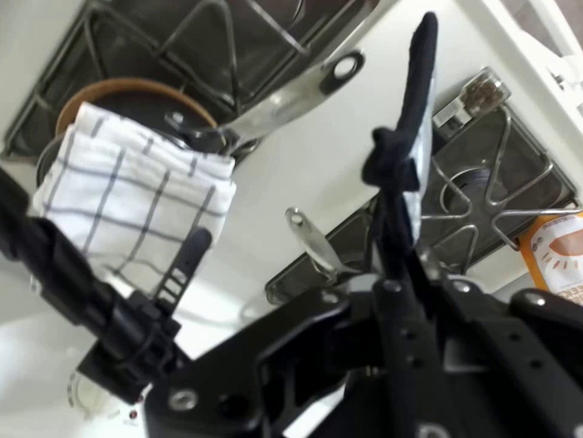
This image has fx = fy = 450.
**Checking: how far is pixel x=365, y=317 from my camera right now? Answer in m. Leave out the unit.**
0.121

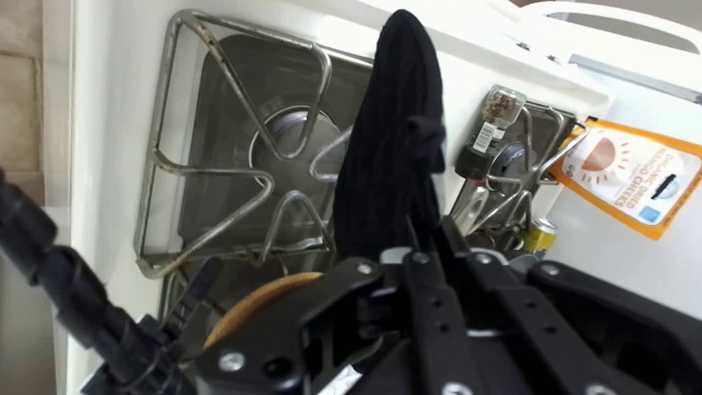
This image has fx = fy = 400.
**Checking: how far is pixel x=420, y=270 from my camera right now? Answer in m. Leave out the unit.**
0.120

